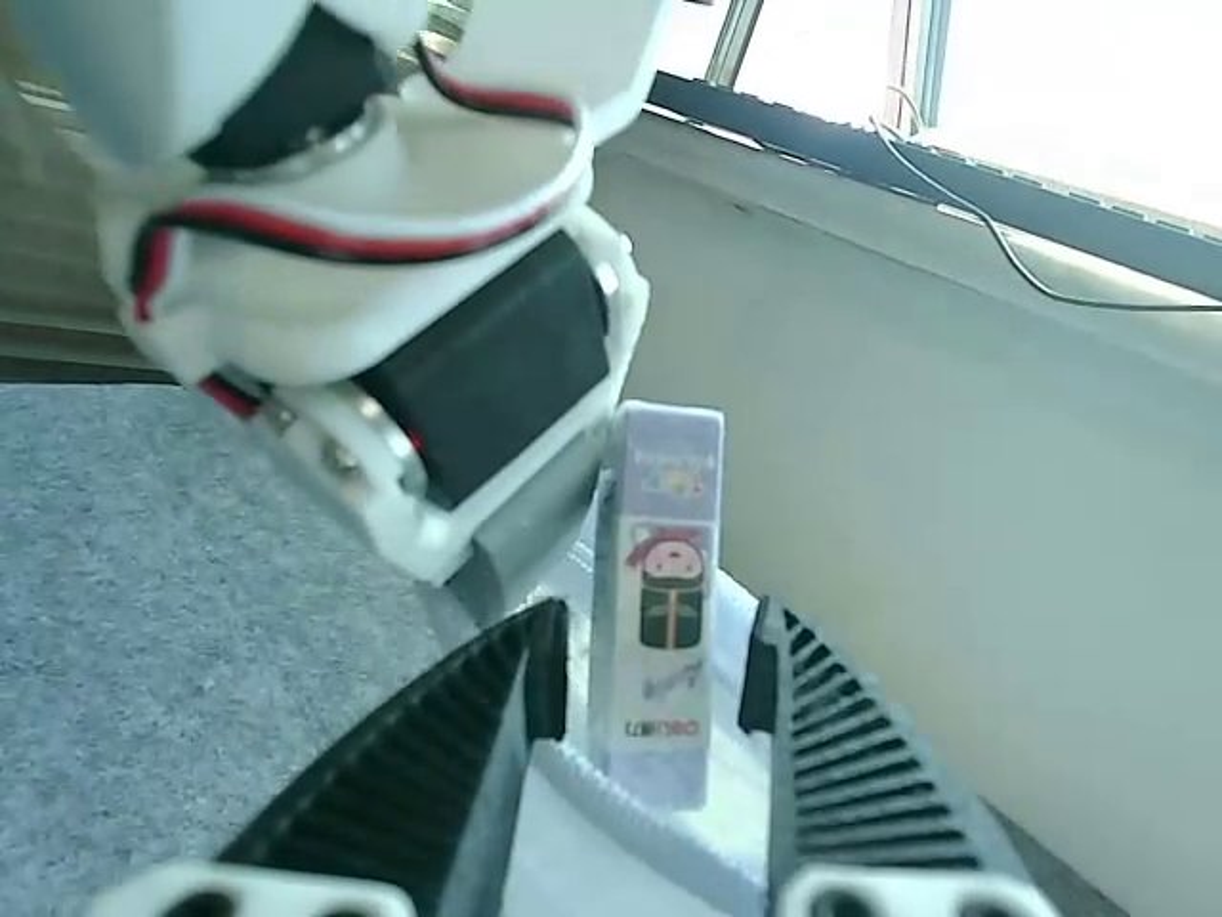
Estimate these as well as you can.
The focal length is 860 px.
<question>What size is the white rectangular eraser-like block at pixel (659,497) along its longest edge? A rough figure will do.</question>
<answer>Around 2 inches, longest side.</answer>
